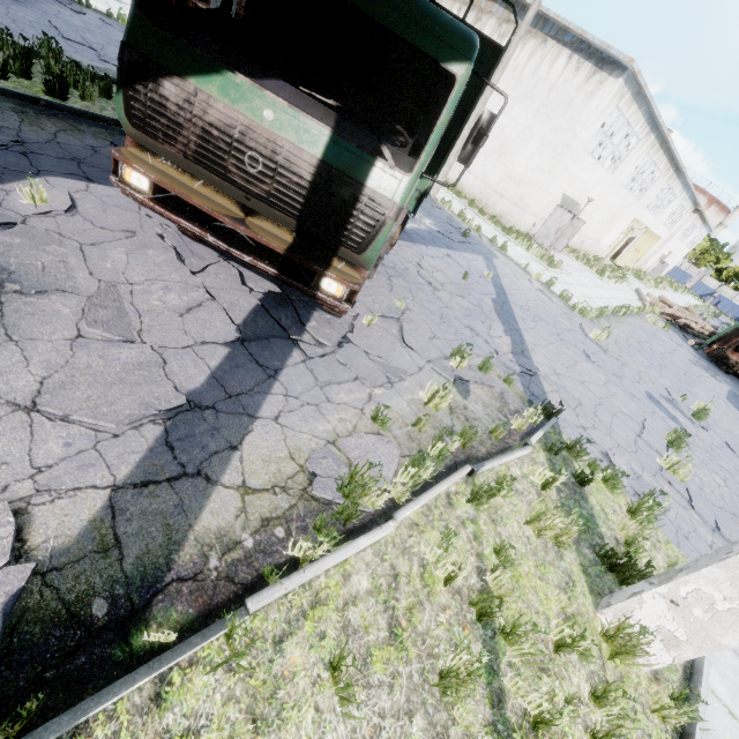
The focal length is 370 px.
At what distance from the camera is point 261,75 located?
11.0 ft

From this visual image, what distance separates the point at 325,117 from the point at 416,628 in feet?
14.9

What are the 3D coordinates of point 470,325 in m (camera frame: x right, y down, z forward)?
(2.28, -1.00, 8.34)

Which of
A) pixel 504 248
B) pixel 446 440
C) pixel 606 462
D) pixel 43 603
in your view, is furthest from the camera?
pixel 504 248

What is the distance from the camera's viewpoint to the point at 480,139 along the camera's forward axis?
12.1 ft

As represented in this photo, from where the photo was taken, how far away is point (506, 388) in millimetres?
6887

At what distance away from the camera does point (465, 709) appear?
2787 mm

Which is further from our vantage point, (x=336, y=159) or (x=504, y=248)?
(x=504, y=248)

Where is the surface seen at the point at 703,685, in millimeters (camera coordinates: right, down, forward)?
(3428, 3238, 3789)

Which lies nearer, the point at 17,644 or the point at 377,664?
the point at 17,644

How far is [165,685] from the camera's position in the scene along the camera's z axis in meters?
2.17

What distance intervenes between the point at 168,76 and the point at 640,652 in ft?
22.3

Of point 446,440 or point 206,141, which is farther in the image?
point 446,440

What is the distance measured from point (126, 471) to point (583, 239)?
3224 centimetres

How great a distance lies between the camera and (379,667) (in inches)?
107

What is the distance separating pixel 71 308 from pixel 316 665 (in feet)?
13.0

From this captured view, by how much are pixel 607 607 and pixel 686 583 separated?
0.85 metres

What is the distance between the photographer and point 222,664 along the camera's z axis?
84.5 inches

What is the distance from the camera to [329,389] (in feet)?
15.3

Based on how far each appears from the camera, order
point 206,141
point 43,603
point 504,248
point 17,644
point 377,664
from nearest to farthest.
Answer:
point 17,644 < point 43,603 < point 377,664 < point 206,141 < point 504,248

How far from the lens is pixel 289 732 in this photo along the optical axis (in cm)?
226

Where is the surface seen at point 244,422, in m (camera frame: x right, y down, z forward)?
(-1.27, 0.53, 3.74)

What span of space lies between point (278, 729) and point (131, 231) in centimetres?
574
